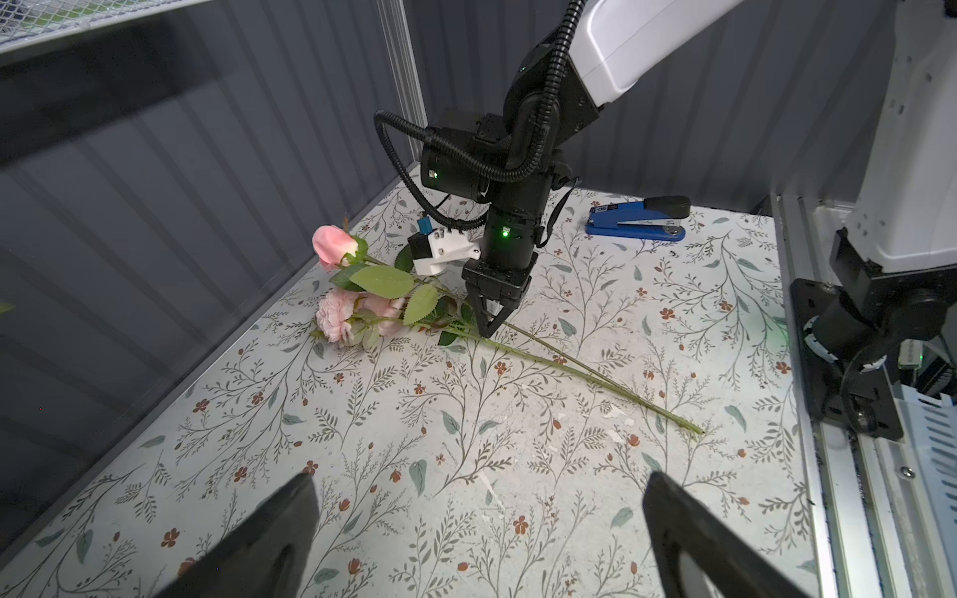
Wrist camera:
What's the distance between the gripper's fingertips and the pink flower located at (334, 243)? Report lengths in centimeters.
35.9 cm
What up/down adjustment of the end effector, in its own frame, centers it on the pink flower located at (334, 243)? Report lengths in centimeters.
down by 3.6 cm
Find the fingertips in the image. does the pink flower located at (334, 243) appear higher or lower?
higher
